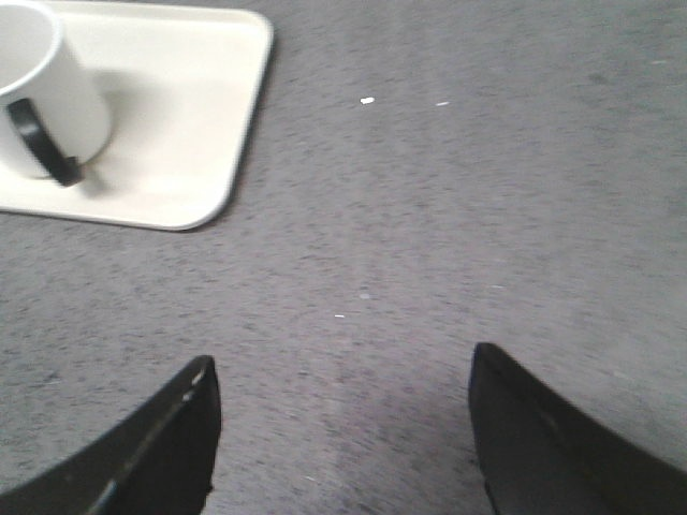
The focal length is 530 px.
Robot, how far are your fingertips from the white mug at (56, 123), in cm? 31.9 centimetres
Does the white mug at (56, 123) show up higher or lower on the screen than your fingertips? higher
